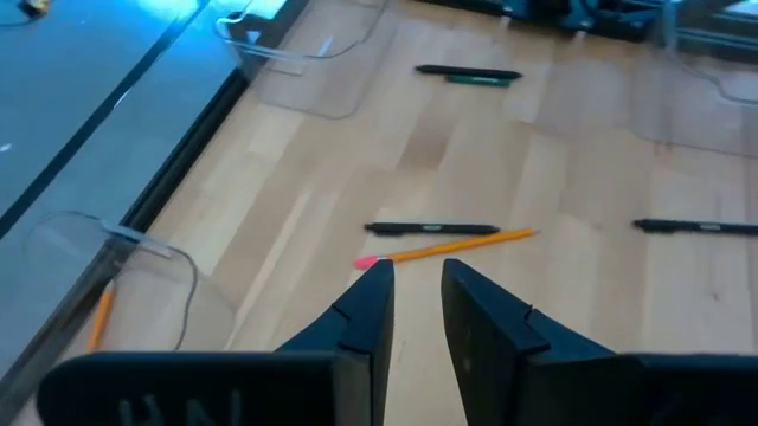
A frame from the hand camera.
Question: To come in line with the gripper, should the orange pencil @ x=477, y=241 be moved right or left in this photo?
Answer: Left

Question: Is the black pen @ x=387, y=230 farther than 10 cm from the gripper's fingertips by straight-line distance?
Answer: Yep

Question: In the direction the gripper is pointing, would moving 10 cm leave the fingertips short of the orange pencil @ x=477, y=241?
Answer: Yep

